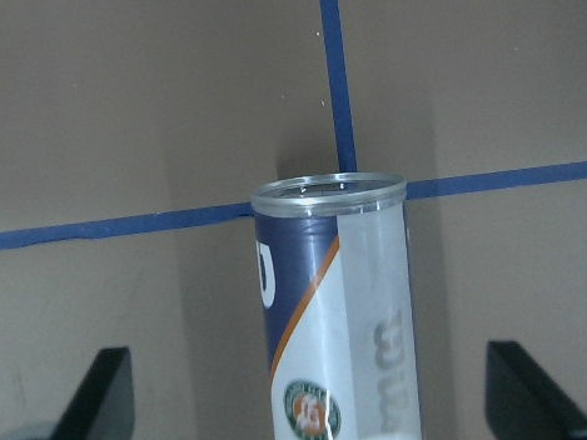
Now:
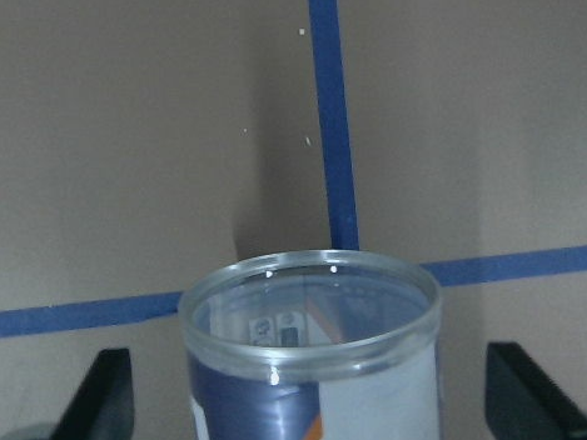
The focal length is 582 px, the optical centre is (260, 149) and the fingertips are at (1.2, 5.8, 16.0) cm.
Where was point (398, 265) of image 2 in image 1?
[382, 176]
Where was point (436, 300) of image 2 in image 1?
[403, 180]
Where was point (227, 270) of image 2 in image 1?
[274, 185]
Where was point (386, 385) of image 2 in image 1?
[374, 220]
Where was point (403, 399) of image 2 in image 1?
[385, 229]
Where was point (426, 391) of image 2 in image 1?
[398, 230]
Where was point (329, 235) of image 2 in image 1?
[338, 165]
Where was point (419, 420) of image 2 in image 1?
[395, 243]
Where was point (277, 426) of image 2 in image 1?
[313, 242]
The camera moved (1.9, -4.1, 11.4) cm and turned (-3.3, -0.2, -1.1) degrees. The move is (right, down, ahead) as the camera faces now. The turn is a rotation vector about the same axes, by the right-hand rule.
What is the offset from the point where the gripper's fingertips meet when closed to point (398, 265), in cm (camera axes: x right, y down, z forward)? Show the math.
Match in image 1: (382, 176)
Lens distortion: small
Without the rotation = (382, 176) rotated by (3.3, 0.2, 1.1) degrees = (384, 145)
Parallax in y = 145 - 265 = -120 px
Pixels from centre = 145 - 149 = -4 px
Depth = (focal length * move down - pixels from centre * move ahead) / parallax = (582 * (-4.1) - (-4) * 11.4) / (-120) = (-2386.2 - (-45.6)) / (-120) = -2340.6 / (-120) = 19.5 cm
Right of the camera = (x - centre x) * depth / focal length = (398 - 260) * 19.5 / 582 = 4.6 cm
Down from the camera = (y - centre y) * depth / focal length = (265 - 149) * 19.5 / 582 = 3.9 cm
From the fingertips = (right, down, depth) - fingertips = (4.6, 3.9, 19.5) - (1.2, 5.8, 16.0) = (3.4, -1.9, 3.5) cm
Between the fingers? no
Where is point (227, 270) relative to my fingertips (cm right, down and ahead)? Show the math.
Match in image 1: (274, 185)
Lens distortion: small
Without the rotation = (274, 185) rotated by (3.3, 0.2, 1.1) degrees = (276, 152)
Parallax in y = 152 - 270 = -118 px
Pixels from centre = 152 - 149 = 3 px
Depth = (focal length * move down - pixels from centre * move ahead) / parallax = (582 * (-4.1) - 3 * 11.4) / (-118) = (-2386.2 - 34.2) / (-118) = -2420.4 / (-118) = 20.5 cm
Right of the camera = (x - centre x) * depth / focal length = (227 - 260) * 20.5 / 582 = -1.2 cm
Down from the camera = (y - centre y) * depth / focal length = (270 - 149) * 20.5 / 582 = 4.3 cm
From the fingertips = (right, down, depth) - fingertips = (-1.2, 4.3, 20.5) - (1.2, 5.8, 16.0) = (-2.4, -1.5, 4.5) cm
Between the fingers? no
